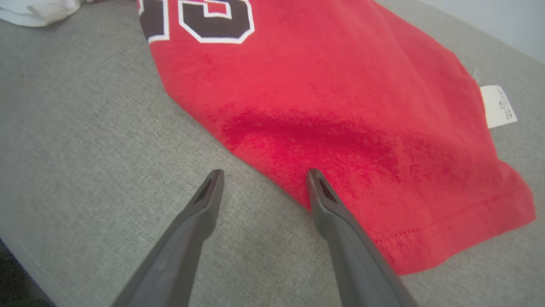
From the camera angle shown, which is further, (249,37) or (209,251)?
(249,37)

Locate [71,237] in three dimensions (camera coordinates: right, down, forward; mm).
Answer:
(-100, 42, 100)

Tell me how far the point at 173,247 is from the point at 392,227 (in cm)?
9.9

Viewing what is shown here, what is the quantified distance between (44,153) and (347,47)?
18.3 centimetres

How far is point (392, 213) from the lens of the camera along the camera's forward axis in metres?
0.10

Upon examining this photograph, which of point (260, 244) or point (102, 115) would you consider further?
point (102, 115)

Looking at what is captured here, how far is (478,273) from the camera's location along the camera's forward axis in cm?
9.9

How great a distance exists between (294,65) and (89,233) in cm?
13.6

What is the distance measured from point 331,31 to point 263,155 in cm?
7.9

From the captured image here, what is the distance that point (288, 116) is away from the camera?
0.344 ft

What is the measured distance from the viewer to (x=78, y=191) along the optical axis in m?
0.11

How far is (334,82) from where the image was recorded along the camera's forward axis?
0.11m

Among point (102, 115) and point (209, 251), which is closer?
point (209, 251)

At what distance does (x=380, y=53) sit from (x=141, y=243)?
6.21 inches

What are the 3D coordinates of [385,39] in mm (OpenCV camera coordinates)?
(67, -67, 121)

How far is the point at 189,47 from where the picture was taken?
112 mm

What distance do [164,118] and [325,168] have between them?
0.10m

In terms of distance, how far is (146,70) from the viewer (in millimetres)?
139

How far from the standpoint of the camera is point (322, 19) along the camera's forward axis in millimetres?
118

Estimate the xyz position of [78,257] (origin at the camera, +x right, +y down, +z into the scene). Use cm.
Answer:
(-9.3, 5.0, 9.7)

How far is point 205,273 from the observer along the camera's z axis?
95 millimetres
